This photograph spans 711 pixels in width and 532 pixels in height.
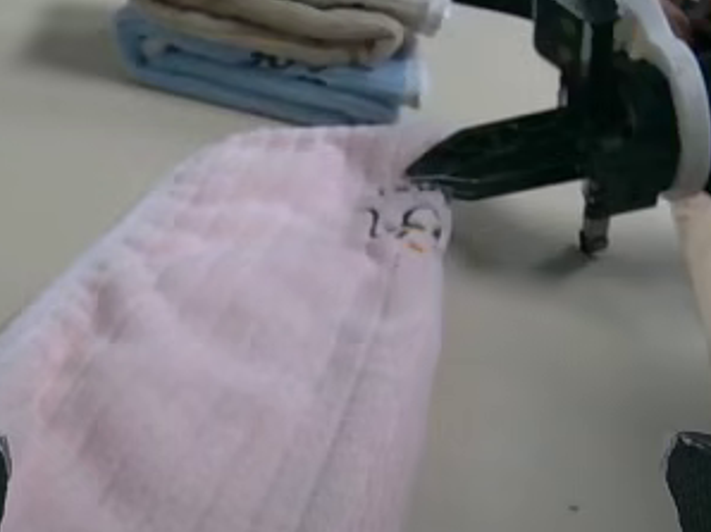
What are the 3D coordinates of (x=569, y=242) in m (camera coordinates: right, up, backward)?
(0.099, 0.010, -0.458)

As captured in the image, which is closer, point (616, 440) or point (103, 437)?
point (103, 437)

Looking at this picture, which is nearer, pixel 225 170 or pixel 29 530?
pixel 29 530

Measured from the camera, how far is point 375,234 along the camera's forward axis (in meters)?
0.393

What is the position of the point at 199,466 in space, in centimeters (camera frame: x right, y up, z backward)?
(-4.2, -5.4, -24.8)

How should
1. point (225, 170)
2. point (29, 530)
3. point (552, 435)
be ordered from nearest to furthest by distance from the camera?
1. point (29, 530)
2. point (552, 435)
3. point (225, 170)

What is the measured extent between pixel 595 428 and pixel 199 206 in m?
0.170

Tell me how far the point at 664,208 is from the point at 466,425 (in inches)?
10.54

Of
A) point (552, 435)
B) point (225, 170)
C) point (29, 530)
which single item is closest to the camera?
point (29, 530)

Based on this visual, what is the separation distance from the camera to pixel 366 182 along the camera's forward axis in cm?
43.3

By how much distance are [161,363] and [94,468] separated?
48 millimetres

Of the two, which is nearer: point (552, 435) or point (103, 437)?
point (103, 437)

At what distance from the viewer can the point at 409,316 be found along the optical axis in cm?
34.8

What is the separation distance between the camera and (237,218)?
37.1 centimetres

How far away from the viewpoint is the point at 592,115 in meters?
0.410

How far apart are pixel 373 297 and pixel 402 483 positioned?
0.095m

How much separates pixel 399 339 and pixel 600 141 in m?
0.131

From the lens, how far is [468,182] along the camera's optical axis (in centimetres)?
42.1

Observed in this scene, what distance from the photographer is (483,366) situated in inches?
13.52

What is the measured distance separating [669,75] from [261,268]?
0.593 ft

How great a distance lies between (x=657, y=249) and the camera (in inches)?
18.76

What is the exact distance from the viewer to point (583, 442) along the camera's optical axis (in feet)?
1.044

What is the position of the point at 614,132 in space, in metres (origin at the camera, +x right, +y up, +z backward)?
(0.103, 0.053, -0.403)
